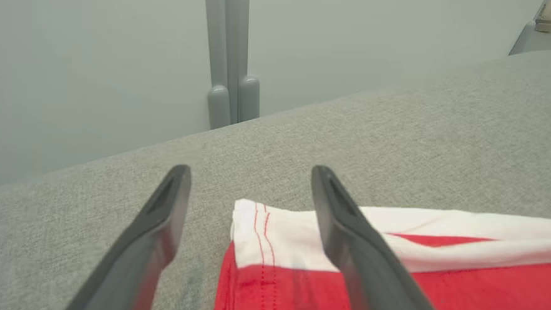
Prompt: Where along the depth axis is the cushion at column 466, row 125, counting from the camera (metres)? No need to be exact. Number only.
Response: 0.29

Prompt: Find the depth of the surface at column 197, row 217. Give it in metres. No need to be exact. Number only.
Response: 0.18

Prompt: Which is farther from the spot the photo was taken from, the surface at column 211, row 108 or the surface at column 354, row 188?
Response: surface at column 211, row 108

